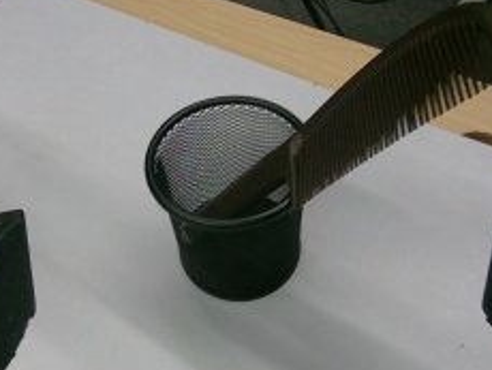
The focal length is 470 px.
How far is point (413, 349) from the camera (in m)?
0.272
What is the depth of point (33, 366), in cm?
28.7
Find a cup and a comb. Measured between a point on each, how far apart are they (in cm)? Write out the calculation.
Cup: pixel (240, 253), depth ≈ 25.1 cm
Comb: pixel (441, 63), depth ≈ 16.7 cm
Offset across the image ≈ 10.4 cm
Depth offset = 25.1 − 16.7 = 8.4 cm
Total distance = √(offset across the image² + depth offset²) = √(10.4² + 8.4²) = 13.4 cm
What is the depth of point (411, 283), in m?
0.296
